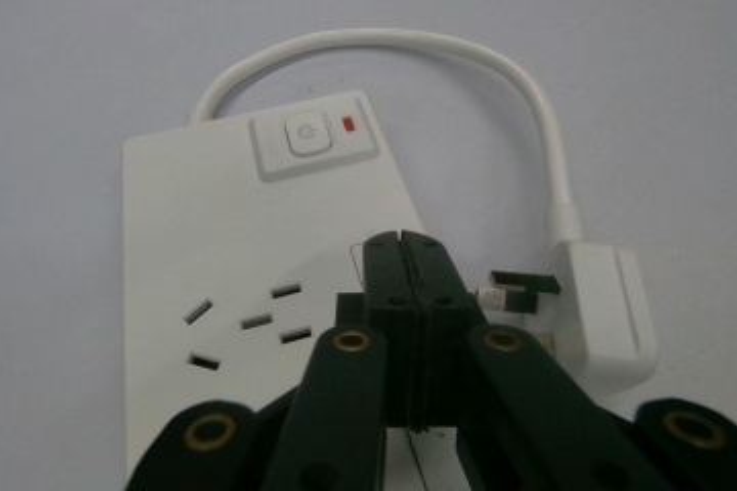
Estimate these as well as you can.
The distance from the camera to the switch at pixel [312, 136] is 14.3 cm.
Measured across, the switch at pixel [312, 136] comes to 1.3 cm.
